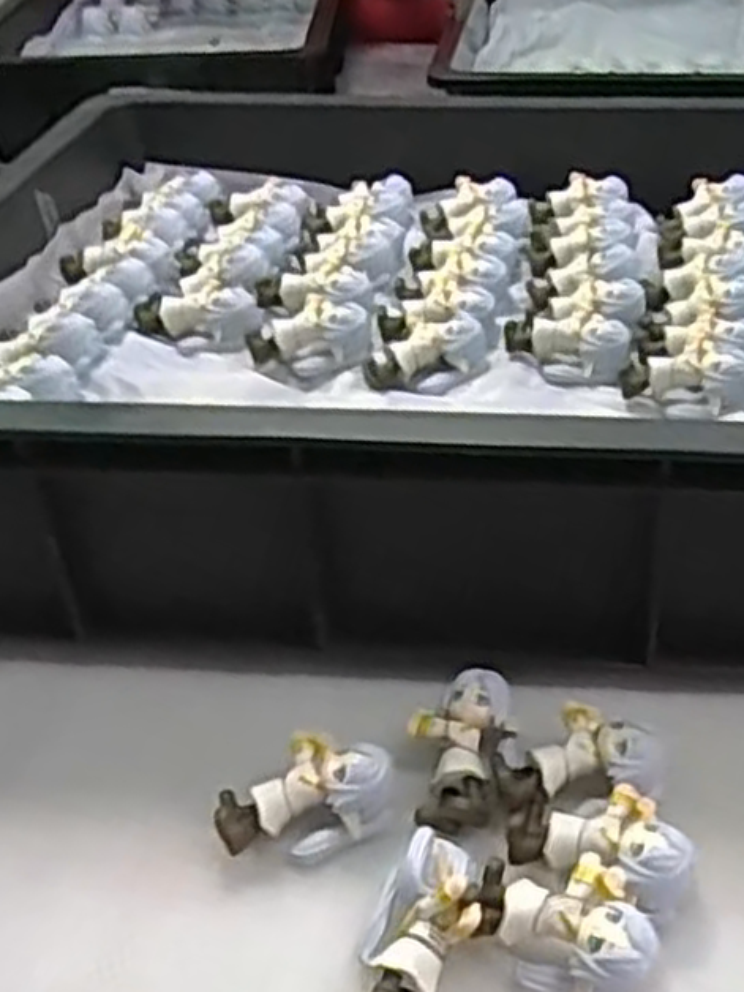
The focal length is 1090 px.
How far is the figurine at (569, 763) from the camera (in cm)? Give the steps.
Edge pixels: (497, 769), (661, 749)
True size ~ 6.2 cm
Apparent size = sqrt((661 - 497)**2 + (769 - 749)**2) = 165 px
Depth = focal length * true size / apparent size = 1090 * 6.2 / 165 = 41.0 cm
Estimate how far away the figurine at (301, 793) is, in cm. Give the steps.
Edge pixels: (217, 798), (389, 797)
True size ~ 6.2 cm
Apparent size = sqrt((389 - 217)**2 + (798 - 797)**2) = 172 px
Depth = focal length * true size / apparent size = 1090 * 6.2 / 172 = 39.3 cm
